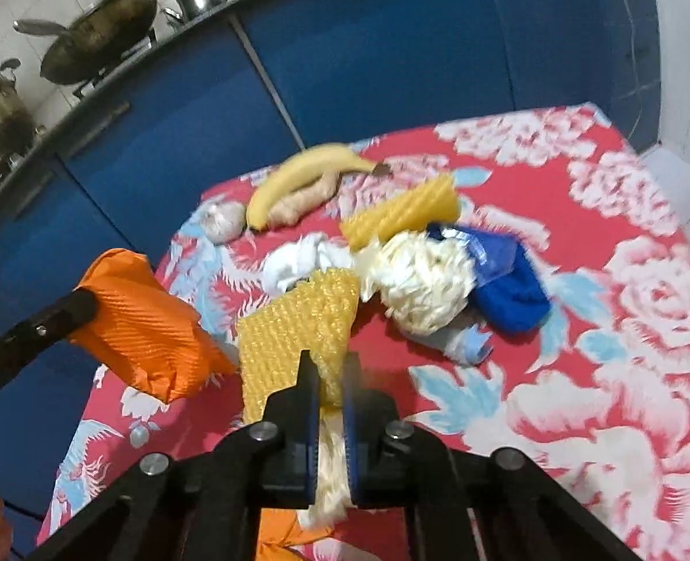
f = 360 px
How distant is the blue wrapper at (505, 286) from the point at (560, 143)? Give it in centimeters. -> That's roughly 21 centimetres.
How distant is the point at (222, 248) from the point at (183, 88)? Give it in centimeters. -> That's roughly 31 centimetres.
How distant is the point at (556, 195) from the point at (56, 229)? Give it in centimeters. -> That's roughly 78 centimetres.
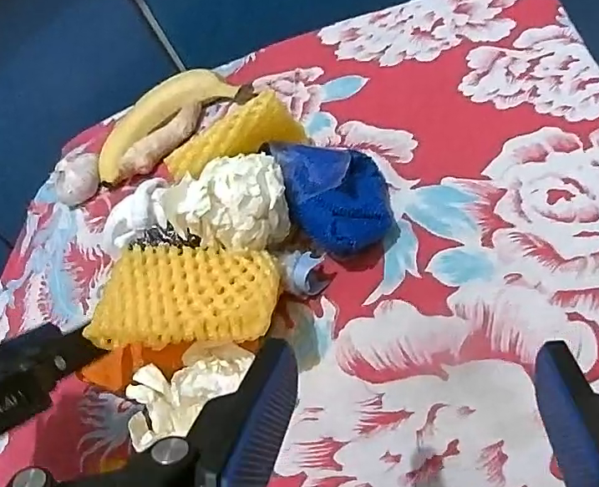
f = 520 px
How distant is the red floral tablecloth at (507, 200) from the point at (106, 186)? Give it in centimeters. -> That's roughly 36 centimetres.
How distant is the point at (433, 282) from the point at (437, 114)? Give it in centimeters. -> That's roughly 13 centimetres.
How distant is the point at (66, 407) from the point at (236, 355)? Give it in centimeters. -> That's roughly 17 centimetres.
